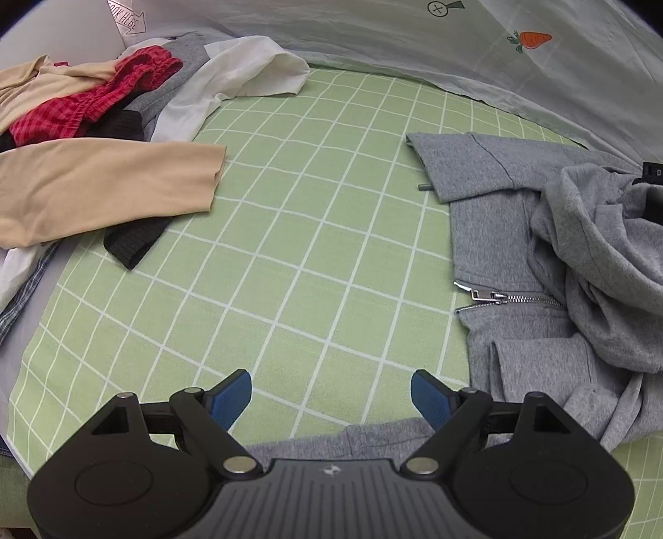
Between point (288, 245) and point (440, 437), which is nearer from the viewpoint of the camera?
point (440, 437)

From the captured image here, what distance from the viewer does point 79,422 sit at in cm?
17.6

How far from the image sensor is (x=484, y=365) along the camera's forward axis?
0.19 meters

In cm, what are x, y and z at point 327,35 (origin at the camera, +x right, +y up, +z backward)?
(-0.5, 40.0, -33.6)

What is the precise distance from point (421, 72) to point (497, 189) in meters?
0.25

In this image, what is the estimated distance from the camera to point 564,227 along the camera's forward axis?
7.28 inches

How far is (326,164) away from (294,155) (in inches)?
1.36

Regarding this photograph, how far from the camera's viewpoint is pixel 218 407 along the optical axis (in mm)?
101

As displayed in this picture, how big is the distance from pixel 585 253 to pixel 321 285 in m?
0.20

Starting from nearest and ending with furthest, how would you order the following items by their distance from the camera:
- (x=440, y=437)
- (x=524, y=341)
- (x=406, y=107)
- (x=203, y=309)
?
(x=440, y=437) < (x=524, y=341) < (x=203, y=309) < (x=406, y=107)

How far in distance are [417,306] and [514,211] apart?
0.447 feet

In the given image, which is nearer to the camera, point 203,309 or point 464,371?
point 464,371

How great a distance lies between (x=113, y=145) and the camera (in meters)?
0.23

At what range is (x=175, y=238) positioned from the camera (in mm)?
241

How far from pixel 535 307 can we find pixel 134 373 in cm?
30.8

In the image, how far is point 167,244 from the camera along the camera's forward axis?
23.9cm

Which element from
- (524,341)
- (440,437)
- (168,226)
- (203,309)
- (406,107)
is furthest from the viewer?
(406,107)

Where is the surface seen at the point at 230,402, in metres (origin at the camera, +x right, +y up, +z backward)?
(-0.039, -0.039, -0.111)

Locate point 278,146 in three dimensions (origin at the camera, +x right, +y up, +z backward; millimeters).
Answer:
(-53, 160, -285)

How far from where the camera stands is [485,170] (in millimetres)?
245

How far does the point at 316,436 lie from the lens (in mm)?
177

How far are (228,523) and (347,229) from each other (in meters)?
0.22
